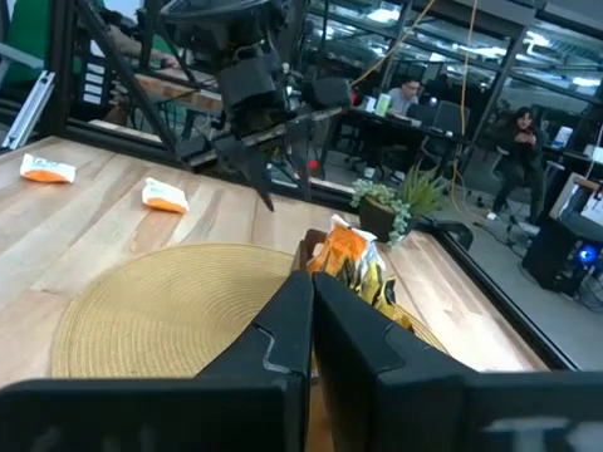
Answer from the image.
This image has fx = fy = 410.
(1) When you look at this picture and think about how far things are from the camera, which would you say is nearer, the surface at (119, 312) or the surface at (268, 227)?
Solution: the surface at (119, 312)
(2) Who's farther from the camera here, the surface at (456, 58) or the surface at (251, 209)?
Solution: the surface at (456, 58)
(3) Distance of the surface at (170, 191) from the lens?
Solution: 57.6 cm
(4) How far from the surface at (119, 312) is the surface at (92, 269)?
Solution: 7.4 cm
